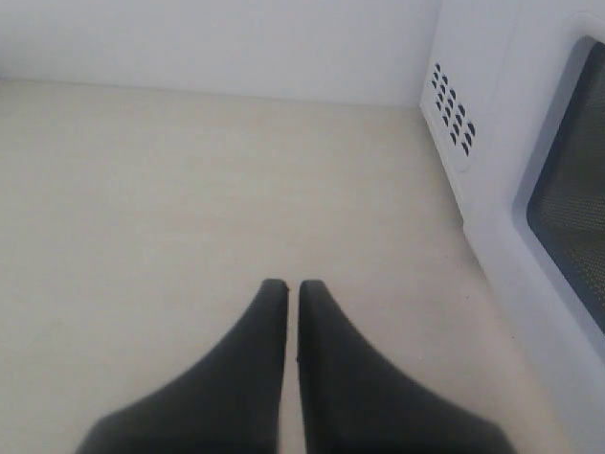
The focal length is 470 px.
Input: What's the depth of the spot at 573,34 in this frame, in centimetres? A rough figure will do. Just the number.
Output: 27
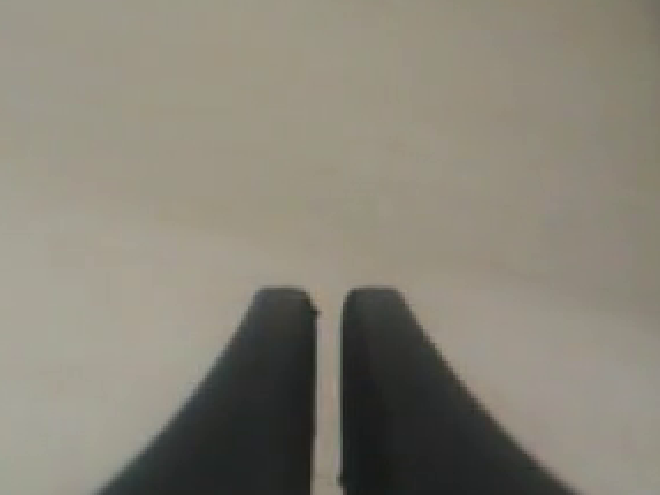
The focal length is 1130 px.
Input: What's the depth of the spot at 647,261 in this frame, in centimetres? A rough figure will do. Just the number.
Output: 43
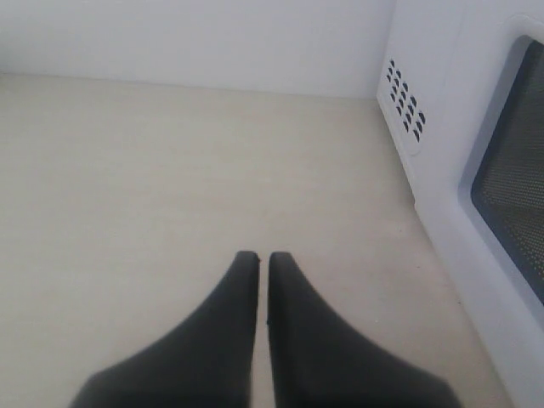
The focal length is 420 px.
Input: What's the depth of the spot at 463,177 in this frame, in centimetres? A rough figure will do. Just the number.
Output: 34
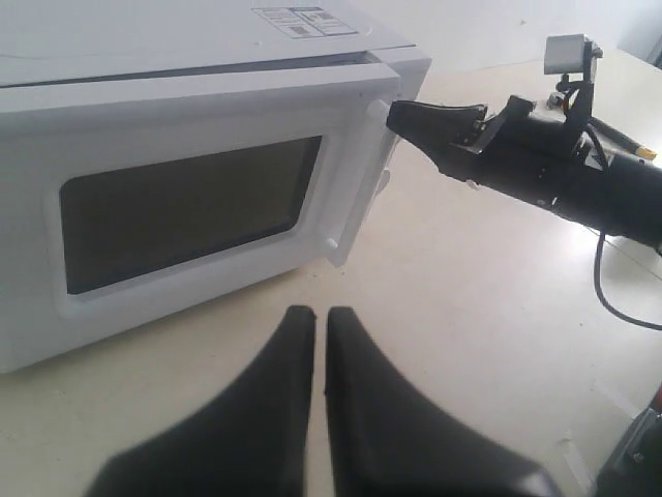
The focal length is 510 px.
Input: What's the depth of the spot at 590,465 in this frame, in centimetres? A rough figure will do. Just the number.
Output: 50
